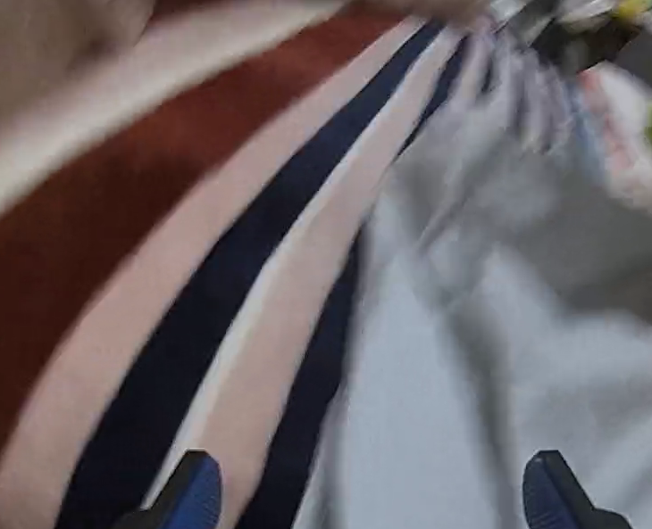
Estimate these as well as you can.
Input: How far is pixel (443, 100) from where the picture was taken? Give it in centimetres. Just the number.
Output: 69
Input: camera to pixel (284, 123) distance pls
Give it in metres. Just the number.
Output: 0.44
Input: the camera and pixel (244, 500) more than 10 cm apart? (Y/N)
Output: Y
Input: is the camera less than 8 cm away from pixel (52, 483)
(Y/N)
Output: N
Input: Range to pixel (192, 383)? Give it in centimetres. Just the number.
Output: 24
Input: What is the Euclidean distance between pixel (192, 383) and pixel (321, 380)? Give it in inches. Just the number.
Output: 3
